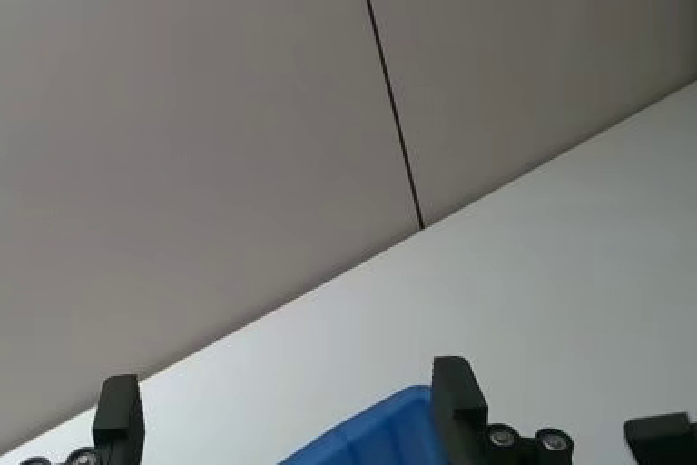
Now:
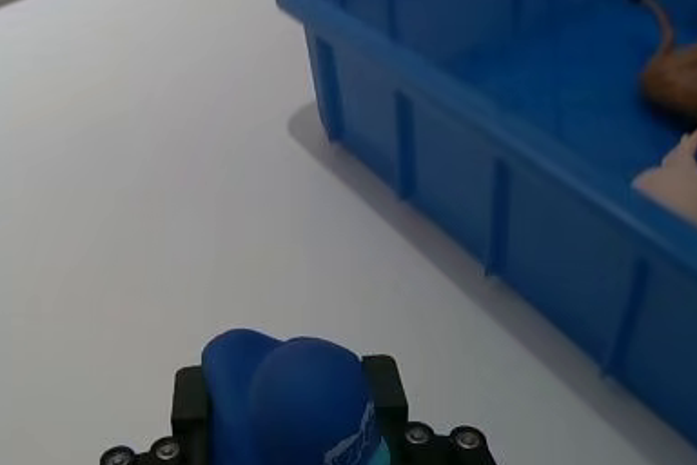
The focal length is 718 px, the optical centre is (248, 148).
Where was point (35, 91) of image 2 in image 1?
out of view
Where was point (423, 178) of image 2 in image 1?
out of view
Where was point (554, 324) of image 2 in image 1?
out of view
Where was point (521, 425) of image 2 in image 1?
out of view
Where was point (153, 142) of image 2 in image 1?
out of view
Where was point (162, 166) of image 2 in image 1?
out of view
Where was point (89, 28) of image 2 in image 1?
out of view
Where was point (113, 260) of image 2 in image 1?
out of view
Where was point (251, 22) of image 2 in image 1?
out of view
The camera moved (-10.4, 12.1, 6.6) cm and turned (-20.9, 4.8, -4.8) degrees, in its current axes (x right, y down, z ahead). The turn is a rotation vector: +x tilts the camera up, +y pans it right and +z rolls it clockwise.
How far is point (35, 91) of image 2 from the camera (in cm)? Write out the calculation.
Match in image 1: out of view, so can't triangulate
Estimated depth ≈ 35.5 cm
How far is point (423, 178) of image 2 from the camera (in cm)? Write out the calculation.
Match in image 1: out of view, so can't triangulate
Estimated depth ≈ 24.8 cm
